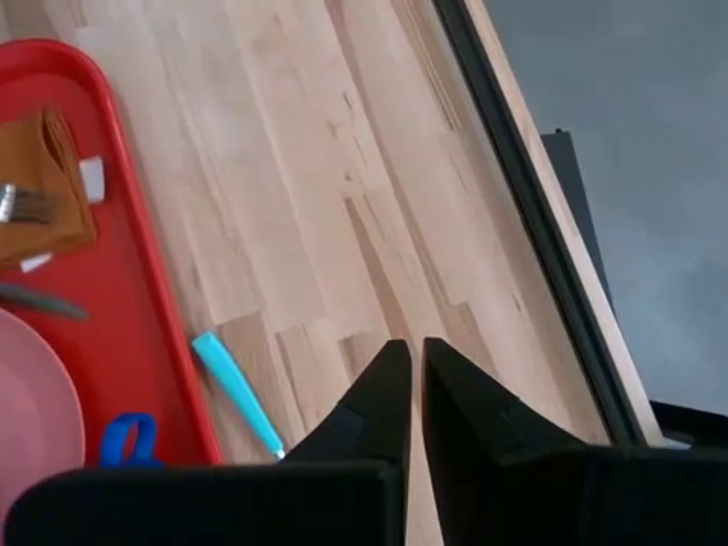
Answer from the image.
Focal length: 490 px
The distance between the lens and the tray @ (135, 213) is 40 cm.
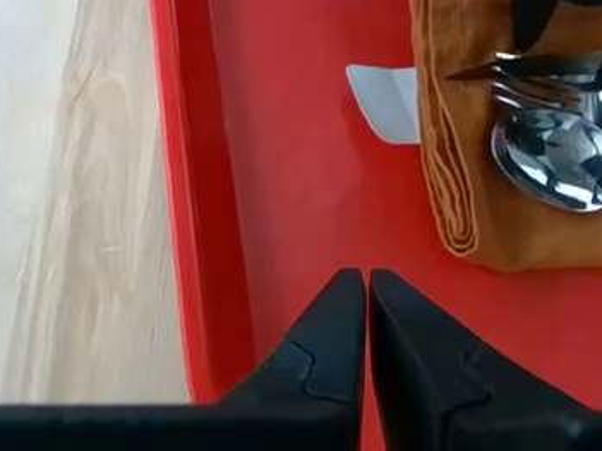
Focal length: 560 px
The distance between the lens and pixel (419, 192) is 22 cm.
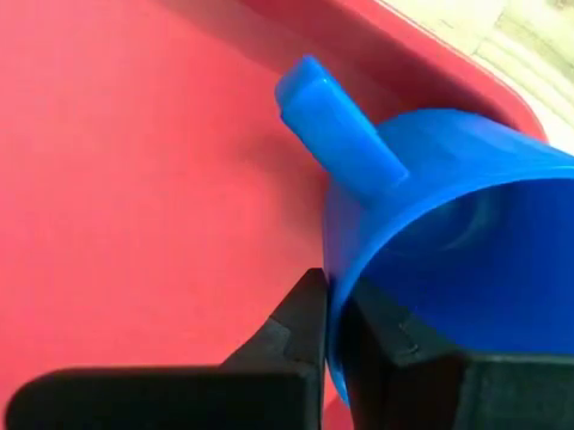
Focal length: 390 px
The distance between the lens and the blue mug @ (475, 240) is 15 cm.
